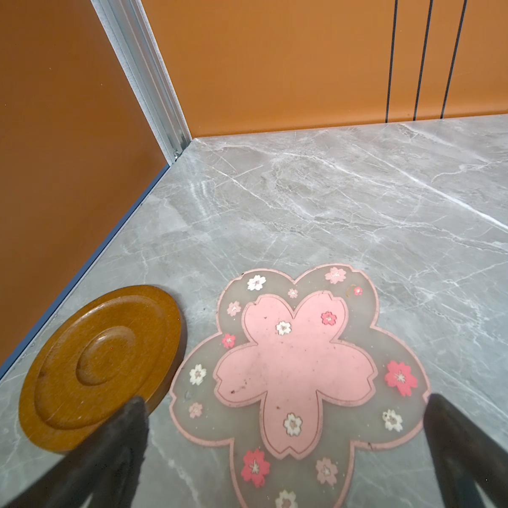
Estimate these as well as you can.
| the pink flower coaster seen at column 300, row 387 approach-axis distance ahead of gripper (centimetres) | 5.7 |
| fingertip plane to the brown wooden coaster seen at column 111, row 357 (centimetres) | 8.8 |
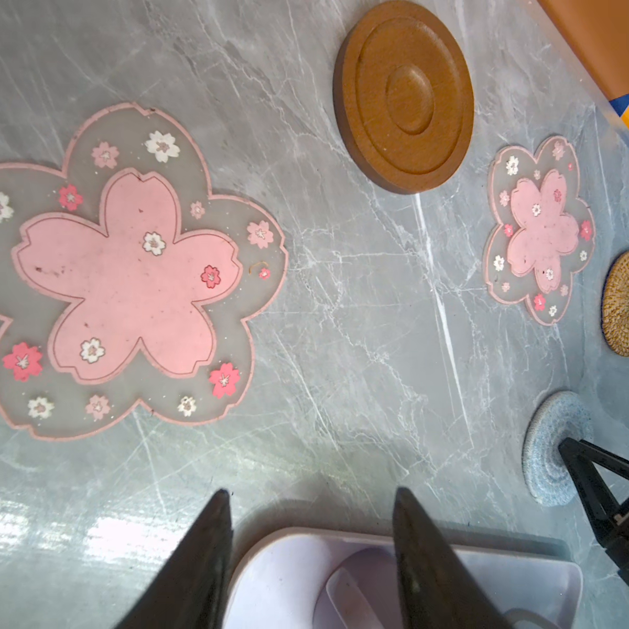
| the brown wooden disc seen at column 400, row 79 approach-axis distance ahead of gripper (centimetres) | 20.8 |
| fingertip plane to the pink coaster seen at column 124, row 269 (centimetres) | 10.5 |
